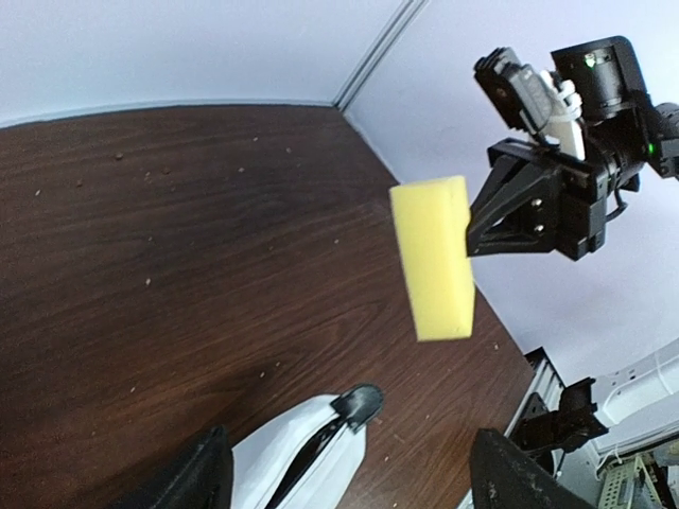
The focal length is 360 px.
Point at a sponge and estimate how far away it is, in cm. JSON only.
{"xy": [430, 209], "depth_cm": 17.3}
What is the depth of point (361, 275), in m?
0.498
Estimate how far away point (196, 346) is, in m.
0.322
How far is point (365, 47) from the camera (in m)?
0.666
